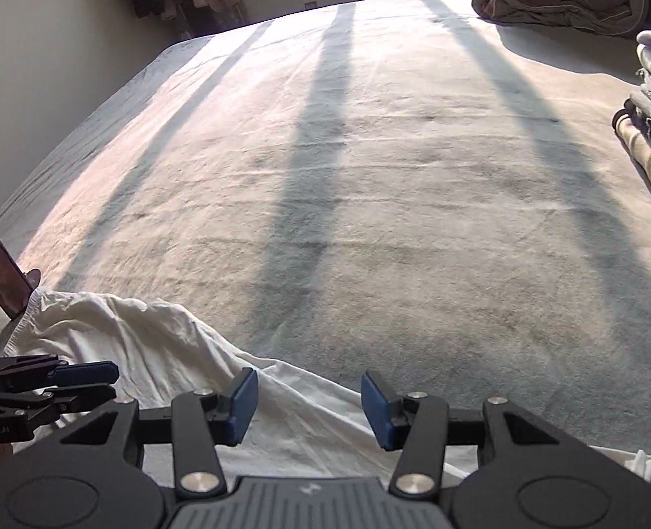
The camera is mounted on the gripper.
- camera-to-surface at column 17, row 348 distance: 35.0 centimeters
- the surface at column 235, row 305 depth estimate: 32.3 centimeters
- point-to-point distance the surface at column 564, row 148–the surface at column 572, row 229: 13.5 centimeters
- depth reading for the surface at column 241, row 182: 45.4 centimeters
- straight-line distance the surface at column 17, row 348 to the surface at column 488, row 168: 61.8 centimeters
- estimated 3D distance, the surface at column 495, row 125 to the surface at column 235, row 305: 36.9 centimeters
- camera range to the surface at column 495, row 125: 40.0 centimeters
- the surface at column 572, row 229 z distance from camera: 27.5 centimeters
